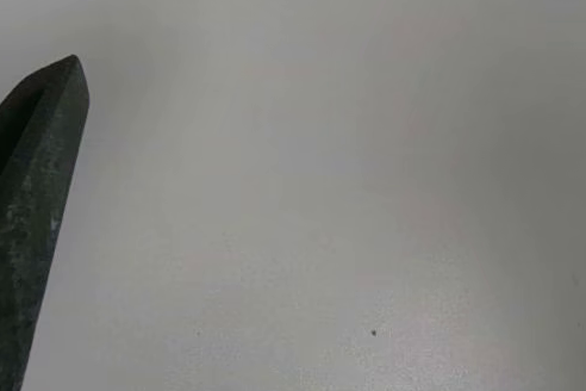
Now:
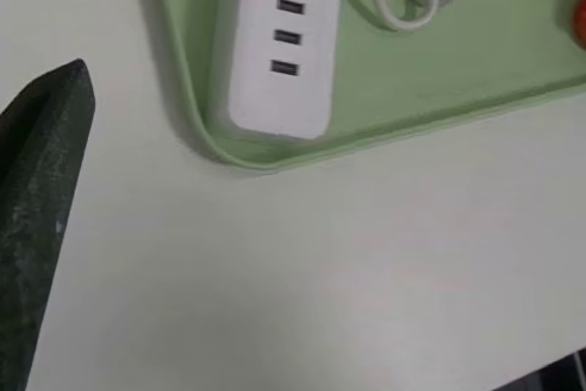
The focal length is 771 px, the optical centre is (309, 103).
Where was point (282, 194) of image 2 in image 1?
out of view
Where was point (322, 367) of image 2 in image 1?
out of view
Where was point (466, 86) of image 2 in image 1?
out of view
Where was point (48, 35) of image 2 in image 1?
out of view
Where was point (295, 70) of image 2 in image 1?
out of view
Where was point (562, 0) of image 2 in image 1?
out of view
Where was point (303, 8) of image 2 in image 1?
out of view
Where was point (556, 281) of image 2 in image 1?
out of view
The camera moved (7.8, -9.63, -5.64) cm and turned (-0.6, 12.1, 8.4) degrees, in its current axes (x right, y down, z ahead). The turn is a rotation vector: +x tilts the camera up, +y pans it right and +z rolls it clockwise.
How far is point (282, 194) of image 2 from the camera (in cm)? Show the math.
In image 1: out of view, so can't triangulate
Depth by eye ≈ 37.0 cm
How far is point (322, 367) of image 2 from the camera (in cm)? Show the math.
In image 1: out of view, so can't triangulate
Depth by eye ≈ 36.6 cm
